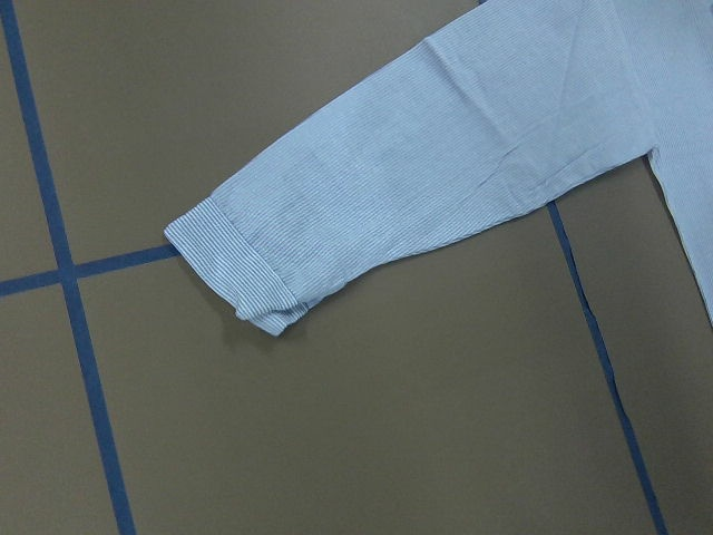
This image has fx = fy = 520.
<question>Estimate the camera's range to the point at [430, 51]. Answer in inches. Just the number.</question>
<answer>18.4</answer>
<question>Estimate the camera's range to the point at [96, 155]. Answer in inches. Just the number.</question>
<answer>15.1</answer>
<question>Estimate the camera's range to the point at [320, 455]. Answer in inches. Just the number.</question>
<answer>15.2</answer>
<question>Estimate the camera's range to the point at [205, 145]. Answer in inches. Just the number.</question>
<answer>16.0</answer>
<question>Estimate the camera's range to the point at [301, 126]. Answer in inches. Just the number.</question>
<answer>16.7</answer>
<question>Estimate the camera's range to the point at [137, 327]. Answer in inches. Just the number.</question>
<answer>14.6</answer>
